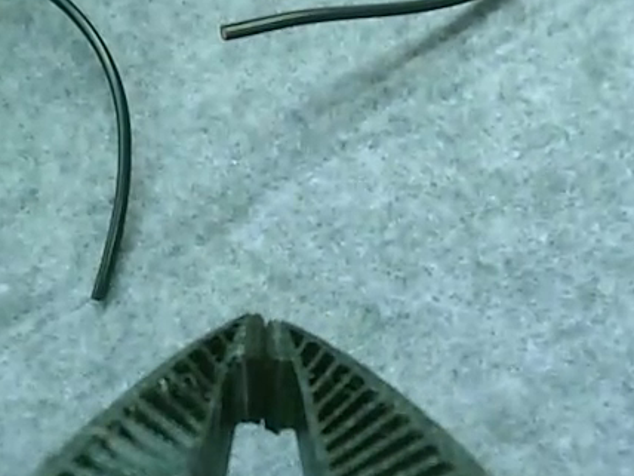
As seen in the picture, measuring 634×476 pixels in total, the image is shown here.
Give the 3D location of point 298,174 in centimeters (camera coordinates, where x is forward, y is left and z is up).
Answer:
(17.8, 0.5, 1.7)

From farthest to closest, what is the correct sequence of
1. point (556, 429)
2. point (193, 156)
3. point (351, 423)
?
point (193, 156) → point (556, 429) → point (351, 423)

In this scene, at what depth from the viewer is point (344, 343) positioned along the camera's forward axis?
6.39 inches

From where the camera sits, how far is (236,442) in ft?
0.525

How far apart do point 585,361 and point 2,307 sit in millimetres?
150

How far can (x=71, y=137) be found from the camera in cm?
19.7

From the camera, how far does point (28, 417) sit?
0.174 m

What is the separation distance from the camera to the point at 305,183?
0.581ft

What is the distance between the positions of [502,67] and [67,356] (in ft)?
0.450

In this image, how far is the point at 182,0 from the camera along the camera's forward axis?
8.03 inches

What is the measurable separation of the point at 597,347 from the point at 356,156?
0.244 feet

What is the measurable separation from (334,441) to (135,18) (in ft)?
0.520

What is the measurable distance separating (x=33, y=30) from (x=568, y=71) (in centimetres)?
16.2

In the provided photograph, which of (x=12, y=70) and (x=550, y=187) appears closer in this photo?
(x=550, y=187)

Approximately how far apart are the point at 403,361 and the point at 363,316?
14 millimetres

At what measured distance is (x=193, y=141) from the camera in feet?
0.617

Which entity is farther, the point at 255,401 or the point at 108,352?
the point at 108,352

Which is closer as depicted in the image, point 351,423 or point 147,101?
point 351,423

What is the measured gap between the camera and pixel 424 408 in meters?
0.154

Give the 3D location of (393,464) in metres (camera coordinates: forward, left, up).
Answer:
(0.090, -0.010, -0.030)

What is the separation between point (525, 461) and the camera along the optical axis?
14.6 cm

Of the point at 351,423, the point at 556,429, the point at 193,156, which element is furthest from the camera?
the point at 193,156

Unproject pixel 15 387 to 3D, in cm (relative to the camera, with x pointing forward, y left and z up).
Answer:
(17.8, 7.8, -3.9)
